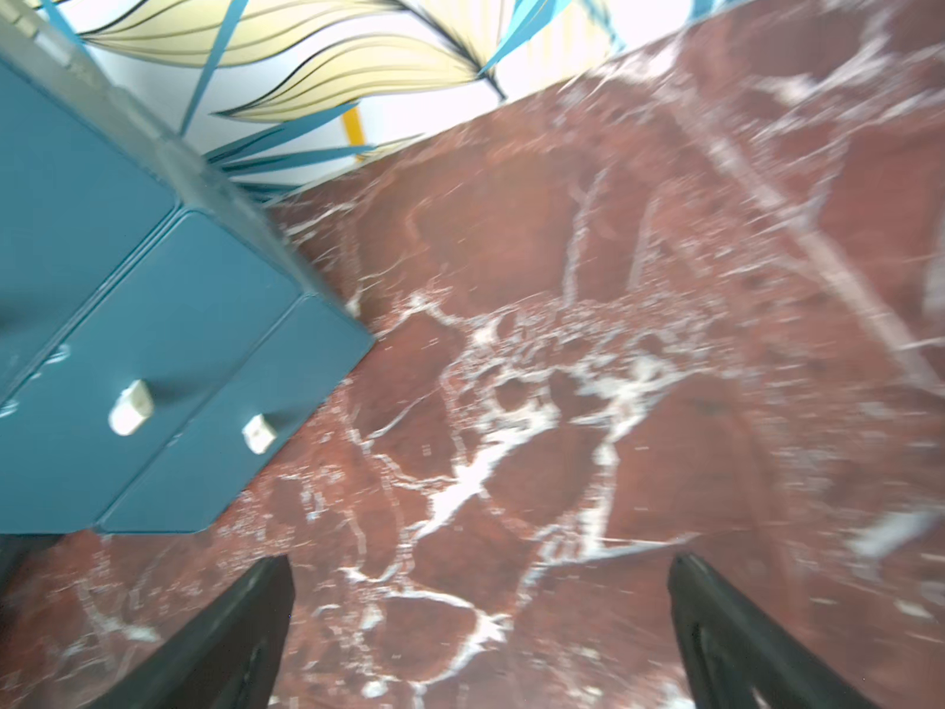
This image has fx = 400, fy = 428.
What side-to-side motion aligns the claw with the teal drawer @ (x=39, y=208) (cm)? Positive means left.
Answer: 15.9
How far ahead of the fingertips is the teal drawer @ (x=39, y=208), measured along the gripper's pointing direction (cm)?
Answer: 8.5
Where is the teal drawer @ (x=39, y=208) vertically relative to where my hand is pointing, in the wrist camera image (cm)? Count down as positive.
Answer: -6.6
